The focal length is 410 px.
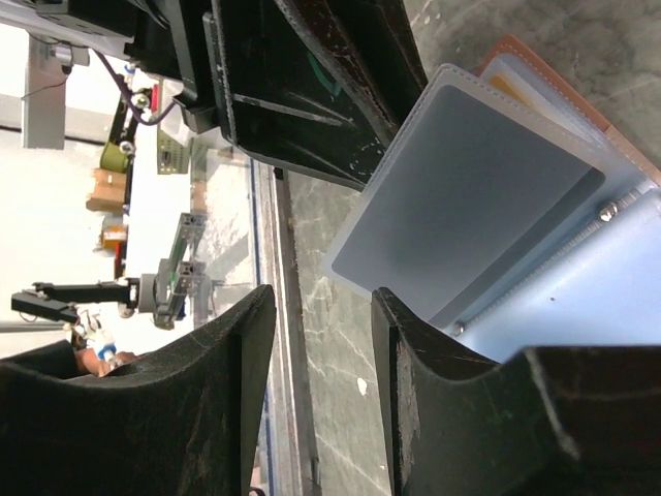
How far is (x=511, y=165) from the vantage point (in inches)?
4.79

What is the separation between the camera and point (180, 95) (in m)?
0.161

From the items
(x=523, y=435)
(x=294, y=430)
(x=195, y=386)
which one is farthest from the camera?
(x=294, y=430)

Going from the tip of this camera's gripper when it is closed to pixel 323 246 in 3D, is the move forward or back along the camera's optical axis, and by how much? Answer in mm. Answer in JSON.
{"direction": "forward", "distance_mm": 147}

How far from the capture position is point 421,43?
213mm

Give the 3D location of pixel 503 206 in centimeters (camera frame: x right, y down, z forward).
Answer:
(5.3, -1.2, 13.0)

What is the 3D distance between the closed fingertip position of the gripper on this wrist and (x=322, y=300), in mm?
144

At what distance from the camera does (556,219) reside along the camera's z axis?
5.00 inches

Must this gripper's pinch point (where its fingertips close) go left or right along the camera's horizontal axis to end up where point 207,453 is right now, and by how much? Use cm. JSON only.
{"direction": "left", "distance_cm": 1.8}

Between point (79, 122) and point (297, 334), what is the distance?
9.841ft

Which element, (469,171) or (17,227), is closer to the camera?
(469,171)

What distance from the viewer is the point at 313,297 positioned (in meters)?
0.307

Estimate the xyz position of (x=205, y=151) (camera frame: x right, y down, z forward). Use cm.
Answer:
(-28.1, -19.7, 85.4)

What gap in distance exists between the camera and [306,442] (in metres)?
0.311

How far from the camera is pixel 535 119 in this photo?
115mm

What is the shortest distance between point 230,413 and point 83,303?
119.7 centimetres

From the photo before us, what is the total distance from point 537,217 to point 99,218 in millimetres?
3099

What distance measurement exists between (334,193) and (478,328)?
0.164m

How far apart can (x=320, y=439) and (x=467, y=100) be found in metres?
0.244

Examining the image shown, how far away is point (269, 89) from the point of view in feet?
0.495

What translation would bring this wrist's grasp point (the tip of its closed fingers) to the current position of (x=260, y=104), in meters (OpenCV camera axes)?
(-0.026, -0.069, 0.000)

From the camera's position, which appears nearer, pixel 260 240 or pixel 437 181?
pixel 437 181

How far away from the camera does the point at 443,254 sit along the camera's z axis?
0.474 feet

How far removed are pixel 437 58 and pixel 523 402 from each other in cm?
20.1

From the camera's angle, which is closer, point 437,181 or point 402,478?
point 402,478

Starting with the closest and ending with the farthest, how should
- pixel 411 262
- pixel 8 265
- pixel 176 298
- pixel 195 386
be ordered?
pixel 195 386 < pixel 411 262 < pixel 176 298 < pixel 8 265

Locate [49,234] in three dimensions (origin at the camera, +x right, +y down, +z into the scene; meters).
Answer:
(-1.875, -0.071, 2.603)
